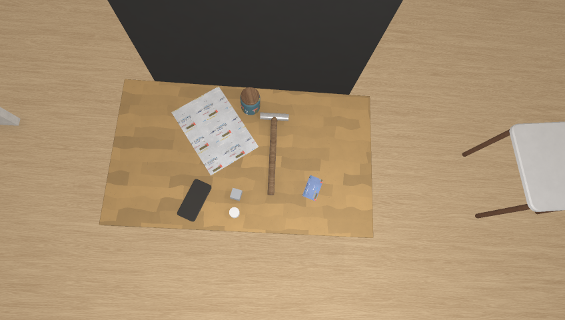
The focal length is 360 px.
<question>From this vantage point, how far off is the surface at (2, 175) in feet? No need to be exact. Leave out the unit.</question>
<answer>7</answer>
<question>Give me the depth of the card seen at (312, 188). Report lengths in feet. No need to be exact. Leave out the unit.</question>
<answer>4</answer>
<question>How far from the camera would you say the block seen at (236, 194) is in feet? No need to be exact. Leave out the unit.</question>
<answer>4</answer>
